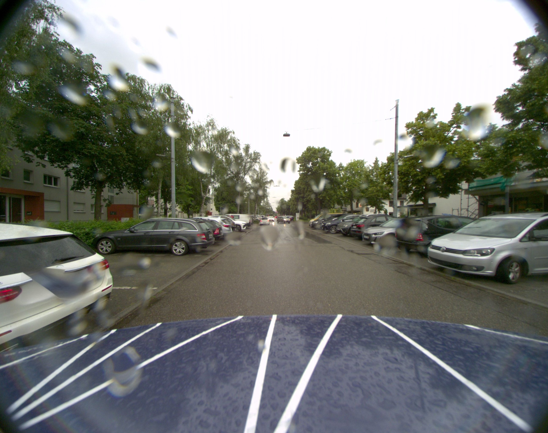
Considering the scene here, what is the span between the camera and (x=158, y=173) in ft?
55.4

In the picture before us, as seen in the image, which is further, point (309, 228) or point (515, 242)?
point (309, 228)

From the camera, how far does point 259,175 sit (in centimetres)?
4601

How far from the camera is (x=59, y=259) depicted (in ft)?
8.42

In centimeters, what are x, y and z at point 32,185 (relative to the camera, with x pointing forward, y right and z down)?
(1833, -2314, -314)

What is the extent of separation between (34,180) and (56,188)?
242 centimetres

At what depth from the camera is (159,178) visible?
17.0 m

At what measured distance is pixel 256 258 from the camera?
776 centimetres

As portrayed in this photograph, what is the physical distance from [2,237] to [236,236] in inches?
522

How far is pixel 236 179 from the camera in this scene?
35322 millimetres

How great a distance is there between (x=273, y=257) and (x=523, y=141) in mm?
13066

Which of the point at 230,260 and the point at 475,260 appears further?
the point at 230,260

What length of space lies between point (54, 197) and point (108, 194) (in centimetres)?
1046

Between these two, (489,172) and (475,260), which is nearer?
(475,260)

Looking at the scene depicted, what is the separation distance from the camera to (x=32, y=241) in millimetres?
2589

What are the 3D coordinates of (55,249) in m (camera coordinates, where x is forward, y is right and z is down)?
(2.50, -2.86, 0.40)

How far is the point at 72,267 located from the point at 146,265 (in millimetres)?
4446

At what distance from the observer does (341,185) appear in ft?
112

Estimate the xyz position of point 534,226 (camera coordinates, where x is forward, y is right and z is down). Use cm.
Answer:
(459, 619, 19)

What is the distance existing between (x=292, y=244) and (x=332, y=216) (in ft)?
43.8

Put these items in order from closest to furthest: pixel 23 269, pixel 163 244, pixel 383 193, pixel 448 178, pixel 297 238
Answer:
pixel 23 269 < pixel 163 244 < pixel 297 238 < pixel 448 178 < pixel 383 193

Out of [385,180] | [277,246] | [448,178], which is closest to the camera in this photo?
[277,246]

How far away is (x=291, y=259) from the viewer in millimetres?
7425
